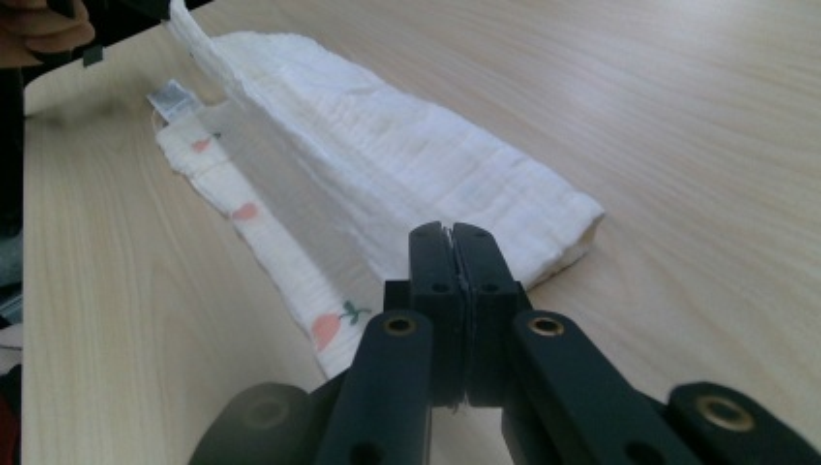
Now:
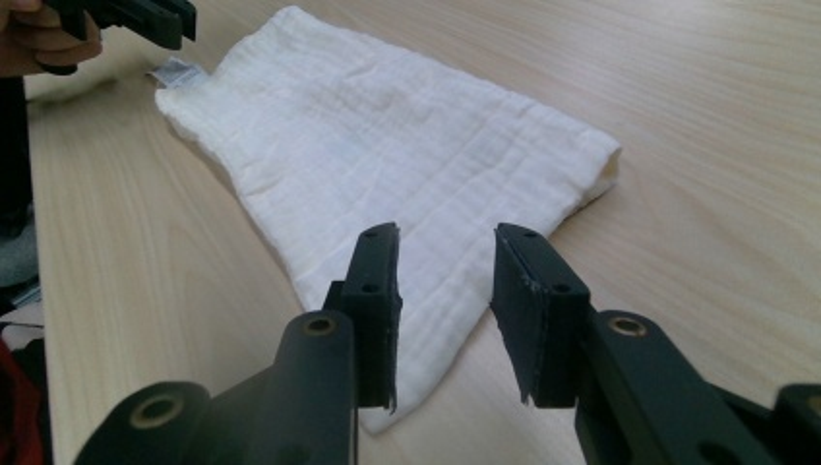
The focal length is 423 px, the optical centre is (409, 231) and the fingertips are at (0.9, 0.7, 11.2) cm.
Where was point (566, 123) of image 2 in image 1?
[556, 179]
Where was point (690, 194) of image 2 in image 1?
[662, 267]
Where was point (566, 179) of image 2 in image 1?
[550, 232]
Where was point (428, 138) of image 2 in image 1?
[422, 172]
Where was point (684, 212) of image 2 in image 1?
[655, 285]
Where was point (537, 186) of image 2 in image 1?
[521, 236]
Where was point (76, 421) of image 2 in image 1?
out of view
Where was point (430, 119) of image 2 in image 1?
[426, 150]
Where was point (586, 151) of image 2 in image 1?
[574, 209]
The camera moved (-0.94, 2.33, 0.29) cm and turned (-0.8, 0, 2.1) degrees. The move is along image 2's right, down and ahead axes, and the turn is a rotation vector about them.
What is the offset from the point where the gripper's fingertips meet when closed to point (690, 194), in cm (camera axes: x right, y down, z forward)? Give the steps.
Same point in image 1: (662, 267)
Lens distortion: small
Corrected for the turn = (662, 267) rotated by (0.8, 0, -2.1) degrees = (663, 252)
Shift in y = 252 − 194 = 58 px
Pixels from centre = 252 − 231 = 21 px
Depth = (focal length × move down − pixels from centre × move ahead) / shift = (423 × 2.33 − 21 × 0.29) / 58 = (985.59 − 6.09) / 58 = 979.5 / 58 = 16.9 cm
Right of the camera = (x − centre x) × depth / focal length = (690 − 409) × 16.9 / 423 = 11.2 cm
Down from the camera = (y − centre y) × depth / focal length = (194 − 231) × 16.9 / 423 = -1.5 cm
From the fingertips = (right, down, depth) − fingertips = (11.2, -1.5, 16.9) − (0.9, 0.7, 11.2) = (10.3, -2.2, 5.7) cm
Between the fingers? no
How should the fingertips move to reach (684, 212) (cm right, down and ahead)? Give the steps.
Same point in image 1: (655, 285)
Lens distortion: small
Corrected for the turn = (655, 285) rotated by (0.8, 0, -2.1) degrees = (656, 270)
Shift in y = 270 − 212 = 58 px
Pixels from centre = 270 − 231 = 39 px
Depth = (focal length × move down − pixels from centre × move ahead) / shift = (423 × 2.33 − 39 × 0.29) / 58 = (985.59 − 11.31) / 58 = 974.28 / 58 = 16.8 cm
Right of the camera = (x − centre x) × depth / focal length = (684 − 409) × 16.8 / 423 = 10.9 cm
Down from the camera = (y − centre y) × depth / focal length = (212 − 231) × 16.8 / 423 = -0.8 cm
From the fingertips = (right, down, depth) − fingertips = (10.9, -0.8, 16.8) − (0.9, 0.7, 11.2) = (10.0, -1.5, 5.6) cm
Between the fingers? no
